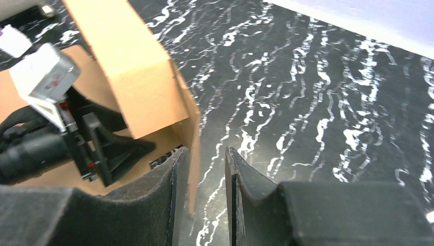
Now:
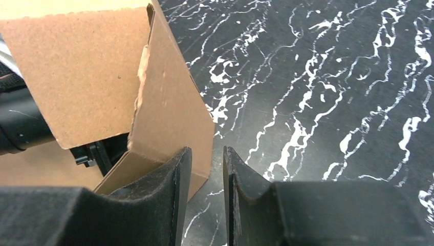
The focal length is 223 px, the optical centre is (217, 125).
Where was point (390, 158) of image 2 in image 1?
[311, 149]
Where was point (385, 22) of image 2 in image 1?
[297, 57]
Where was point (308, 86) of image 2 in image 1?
[249, 106]
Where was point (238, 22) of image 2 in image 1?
[193, 66]
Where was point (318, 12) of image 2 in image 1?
[251, 54]
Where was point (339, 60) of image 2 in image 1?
[269, 86]
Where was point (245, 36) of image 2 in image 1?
[199, 76]
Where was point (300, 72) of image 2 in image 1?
[242, 97]
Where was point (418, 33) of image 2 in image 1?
[319, 62]
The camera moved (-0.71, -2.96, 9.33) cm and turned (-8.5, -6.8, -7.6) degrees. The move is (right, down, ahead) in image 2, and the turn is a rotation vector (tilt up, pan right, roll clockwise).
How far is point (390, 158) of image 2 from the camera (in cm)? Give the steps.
Same point in image 1: (311, 149)
Lens distortion: small
Corrected for the turn = (311, 149) rotated by (8.5, 6.8, 7.6) degrees = (341, 131)
Disparity in x = 341 - 390 = -49 px
Pixels from centre = 341 - 217 = 124 px
Depth = (focal length * move right - pixels from centre * move ahead) / disparity = (223 * (-0.71) - 124 * 9.33) / (-49) = (-158.33 - 1156.92) / (-49) = -1315.25 / (-49) = 26.8 cm
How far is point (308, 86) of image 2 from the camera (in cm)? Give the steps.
Same point in image 1: (249, 106)
Lens distortion: small
Corrected for the turn = (249, 106) rotated by (8.5, 6.8, 7.6) degrees = (282, 78)
Disparity in x = 282 - 308 = -26 px
Pixels from centre = 282 - 217 = 65 px
Depth = (focal length * move right - pixels from centre * move ahead) / disparity = (223 * (-0.71) - 65 * 9.33) / (-26) = (-158.33 - 606.45) / (-26) = -764.78 / (-26) = 29.4 cm
